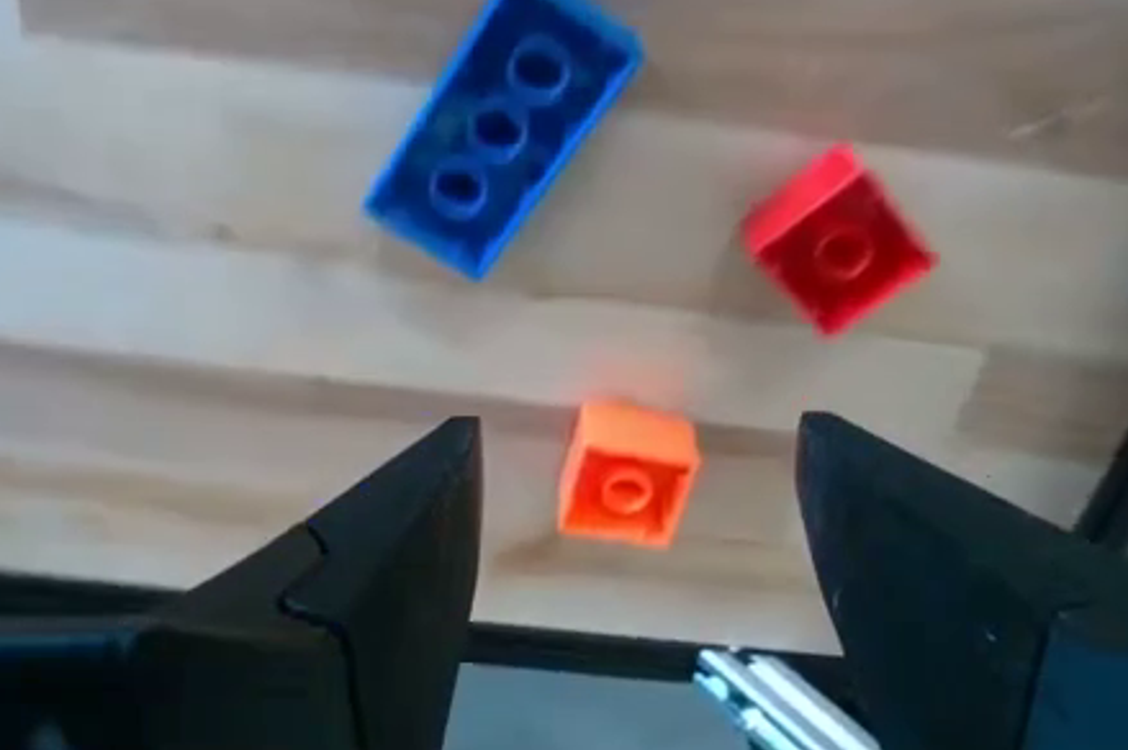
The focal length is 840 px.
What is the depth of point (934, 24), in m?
0.191
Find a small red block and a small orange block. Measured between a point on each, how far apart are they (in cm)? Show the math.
Small red block: at (838, 242), depth ≈ 19.5 cm
Small orange block: at (630, 471), depth ≈ 22.9 cm
Gap across the image ≈ 7.5 cm
Depth gap = 22.9 - 19.5 = 3.4 cm
Straight-line distance = sqrt(gap across the image^2 + depth gap^2) = sqrt(7.5^2 + 3.4^2) = 8.2 cm
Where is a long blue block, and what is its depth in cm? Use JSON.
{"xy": [502, 114], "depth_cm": 18.3}
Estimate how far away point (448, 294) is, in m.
0.227
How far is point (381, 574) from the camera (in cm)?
6.6
